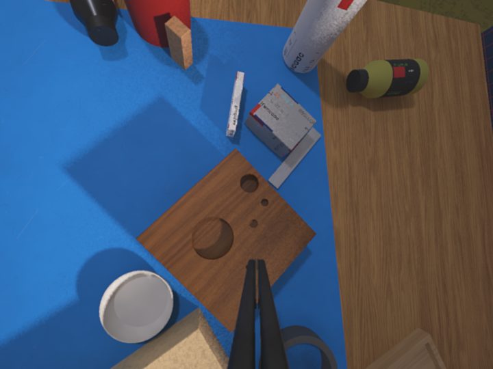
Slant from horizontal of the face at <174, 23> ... 0°
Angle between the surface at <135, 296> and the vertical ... 90°
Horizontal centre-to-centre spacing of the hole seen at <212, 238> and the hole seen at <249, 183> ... 6.7 centimeters
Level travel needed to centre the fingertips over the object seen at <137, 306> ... 11.9 centimeters
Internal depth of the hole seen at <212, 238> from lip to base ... 0.8 centimeters
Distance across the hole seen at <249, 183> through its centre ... 2.0 centimeters
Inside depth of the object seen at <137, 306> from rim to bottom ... 1.6 centimeters
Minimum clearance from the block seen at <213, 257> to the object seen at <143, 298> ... 2.0 centimeters
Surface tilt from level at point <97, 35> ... 90°
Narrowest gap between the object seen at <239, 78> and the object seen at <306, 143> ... 7.3 centimeters
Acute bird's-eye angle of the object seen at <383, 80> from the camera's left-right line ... 10°
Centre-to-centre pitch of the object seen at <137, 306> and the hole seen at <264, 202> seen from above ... 16.8 centimeters
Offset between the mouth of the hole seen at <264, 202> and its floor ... 0.5 centimeters
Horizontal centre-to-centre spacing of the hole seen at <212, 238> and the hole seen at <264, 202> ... 6.4 centimeters
